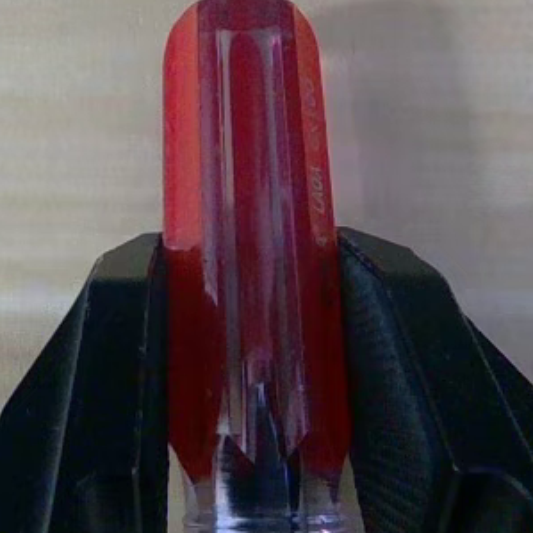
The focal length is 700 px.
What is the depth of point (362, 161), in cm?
11.9
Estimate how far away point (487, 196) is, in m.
0.115
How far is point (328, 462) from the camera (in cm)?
8.0
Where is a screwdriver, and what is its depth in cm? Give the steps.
Pixel: (252, 296)
Opposite edges: (171, 304), (340, 302)
Apparent size = √((340 - 171)² + (304 - 302)²) = 169 px
True size ≈ 2.1 cm
Distance = focal length × true size / apparent size = 700 × 2.1 / 169 = 8.7 cm
